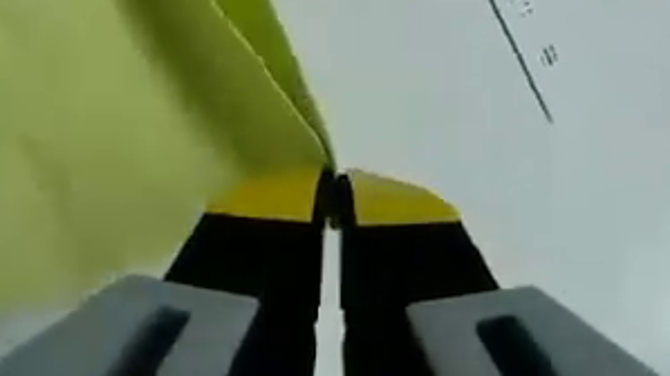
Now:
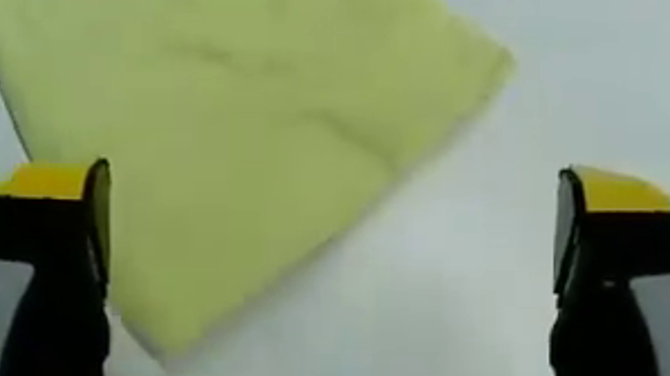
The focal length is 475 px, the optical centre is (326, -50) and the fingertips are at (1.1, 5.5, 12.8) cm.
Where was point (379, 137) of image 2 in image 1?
[92, 226]
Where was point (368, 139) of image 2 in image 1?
[77, 222]
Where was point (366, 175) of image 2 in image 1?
[49, 267]
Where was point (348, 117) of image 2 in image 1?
[71, 176]
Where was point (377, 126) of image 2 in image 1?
[98, 209]
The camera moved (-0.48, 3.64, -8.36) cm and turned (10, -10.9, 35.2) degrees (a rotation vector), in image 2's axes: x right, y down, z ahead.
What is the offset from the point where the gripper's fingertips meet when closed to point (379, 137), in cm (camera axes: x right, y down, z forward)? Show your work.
Same point in image 1: (92, 226)
Lens distortion: too large to triangulate
Estimated depth ≈ 18.4 cm
Right of the camera ≈ 2.2 cm
Down from the camera ≈ 7.7 cm
From the fingertips = (right, down, depth) − fingertips = (2.2, 7.7, 18.4) − (1.1, 5.5, 12.8) = (1.1, 2.2, 5.6) cm
Would closing now pinch that exact spot? no
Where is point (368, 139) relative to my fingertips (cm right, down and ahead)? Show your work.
Same point in image 1: (77, 222)
Lens distortion: too large to triangulate
Estimated depth ≈ 18.3 cm
Right of the camera ≈ 1.7 cm
Down from the camera ≈ 7.8 cm
From the fingertips = (right, down, depth) − fingertips = (1.7, 7.8, 18.3) − (1.1, 5.5, 12.8) = (0.6, 2.3, 5.5) cm
Would closing now pinch that exact spot? no
